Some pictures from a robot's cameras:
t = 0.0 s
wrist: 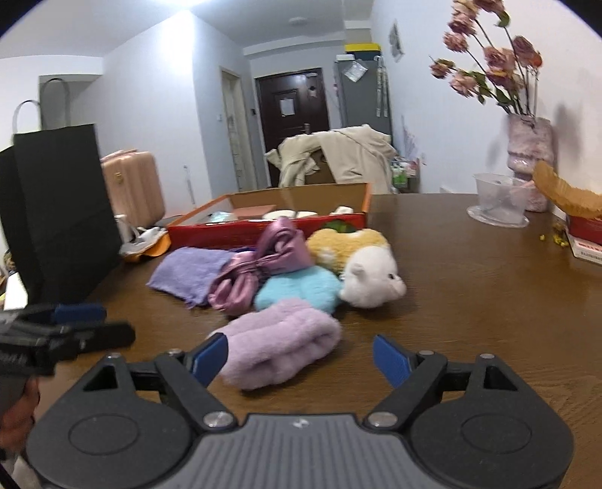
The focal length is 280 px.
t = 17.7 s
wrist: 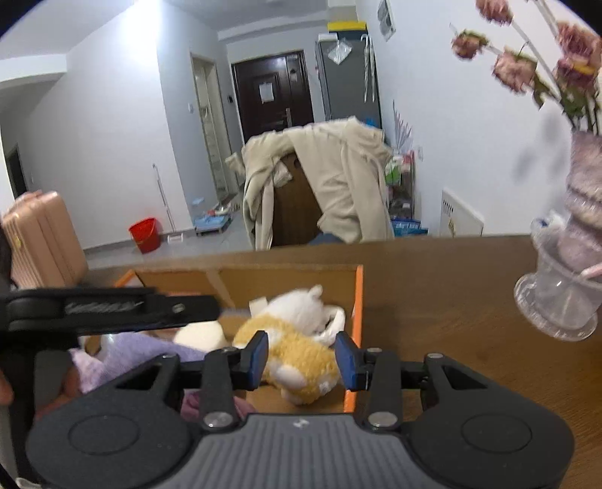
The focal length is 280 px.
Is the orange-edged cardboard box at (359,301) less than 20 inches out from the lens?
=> yes
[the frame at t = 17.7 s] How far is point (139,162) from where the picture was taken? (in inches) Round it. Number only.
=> 92
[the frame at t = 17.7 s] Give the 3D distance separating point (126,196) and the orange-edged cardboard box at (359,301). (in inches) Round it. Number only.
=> 123
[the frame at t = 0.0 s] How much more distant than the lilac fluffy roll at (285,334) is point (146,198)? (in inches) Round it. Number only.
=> 18
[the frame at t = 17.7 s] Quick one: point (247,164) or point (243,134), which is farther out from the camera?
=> point (243,134)
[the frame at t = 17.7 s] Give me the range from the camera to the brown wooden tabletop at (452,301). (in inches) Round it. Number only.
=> 13
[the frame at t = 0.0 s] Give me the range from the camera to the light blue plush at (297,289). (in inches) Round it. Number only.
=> 11
